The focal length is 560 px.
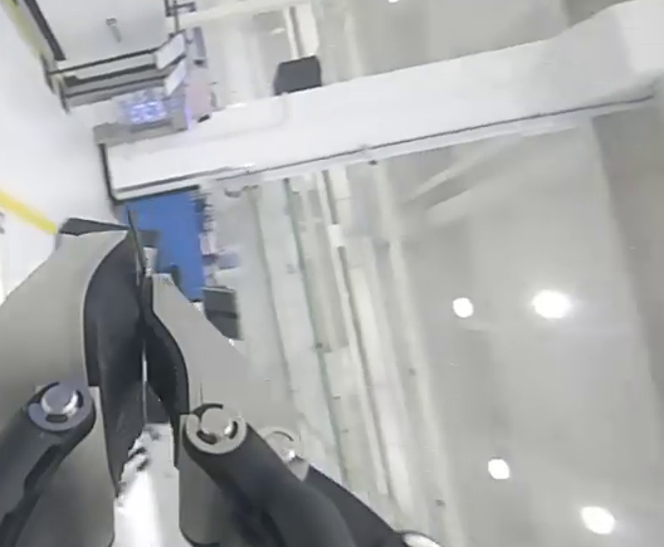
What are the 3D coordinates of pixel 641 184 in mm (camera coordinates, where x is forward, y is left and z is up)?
(4497, -1818, 595)

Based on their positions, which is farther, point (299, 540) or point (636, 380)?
point (636, 380)

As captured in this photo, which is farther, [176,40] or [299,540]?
[176,40]

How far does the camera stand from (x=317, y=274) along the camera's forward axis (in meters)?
5.161

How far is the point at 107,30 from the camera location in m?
2.688

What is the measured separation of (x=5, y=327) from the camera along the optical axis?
91mm

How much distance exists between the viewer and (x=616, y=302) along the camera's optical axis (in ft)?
14.821

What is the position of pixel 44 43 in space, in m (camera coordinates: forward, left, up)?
(2.549, 1.446, 1.200)

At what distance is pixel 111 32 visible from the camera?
2698 mm

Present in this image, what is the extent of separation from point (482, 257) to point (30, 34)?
3779mm

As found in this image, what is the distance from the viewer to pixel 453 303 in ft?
17.393

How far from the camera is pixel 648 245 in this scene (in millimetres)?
4525

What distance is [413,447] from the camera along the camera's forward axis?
5.510 metres

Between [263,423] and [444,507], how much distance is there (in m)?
5.897

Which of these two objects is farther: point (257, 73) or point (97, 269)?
point (257, 73)

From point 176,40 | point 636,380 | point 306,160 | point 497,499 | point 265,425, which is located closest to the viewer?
point 265,425

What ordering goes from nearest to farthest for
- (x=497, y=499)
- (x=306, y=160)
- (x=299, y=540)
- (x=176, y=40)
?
(x=299, y=540) → (x=176, y=40) → (x=306, y=160) → (x=497, y=499)

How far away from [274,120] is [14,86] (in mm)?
1878

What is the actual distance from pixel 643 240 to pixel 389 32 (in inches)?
92.48

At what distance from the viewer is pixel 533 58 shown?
4.003 meters

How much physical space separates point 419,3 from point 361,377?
3.099 meters

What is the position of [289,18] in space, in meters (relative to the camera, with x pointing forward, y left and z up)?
(4.620, 0.375, 2.063)

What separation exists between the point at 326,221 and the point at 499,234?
4.171ft
